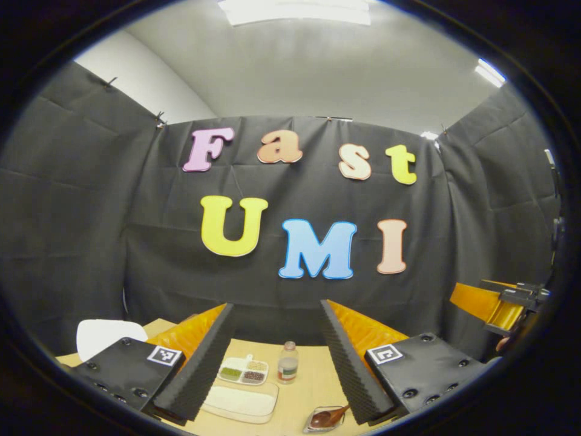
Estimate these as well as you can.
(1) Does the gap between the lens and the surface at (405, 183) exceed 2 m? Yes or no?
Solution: no
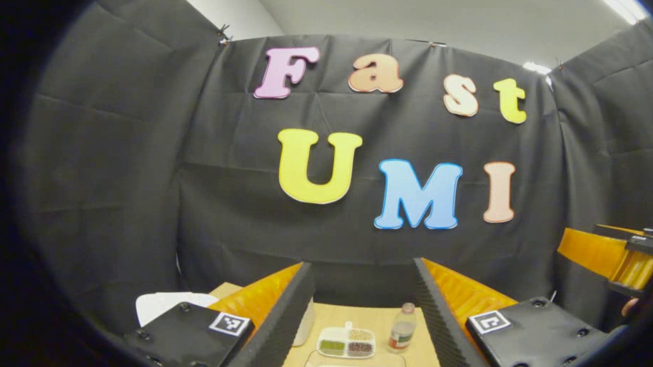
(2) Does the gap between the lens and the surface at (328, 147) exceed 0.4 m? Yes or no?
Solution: yes
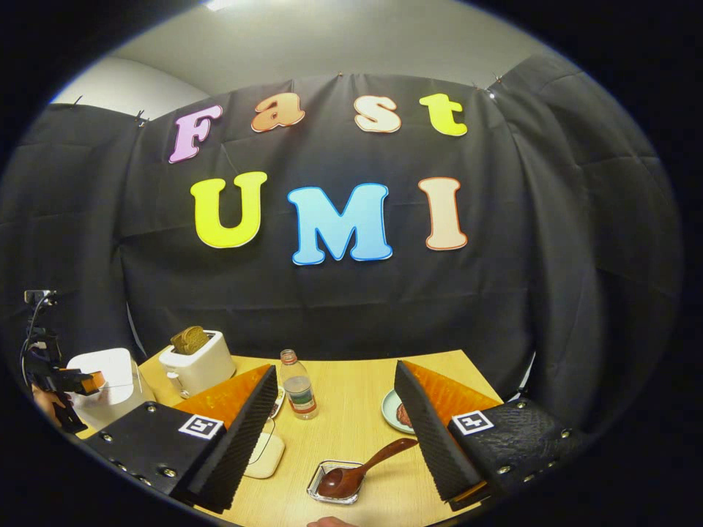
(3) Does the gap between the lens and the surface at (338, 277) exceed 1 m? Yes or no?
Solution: no
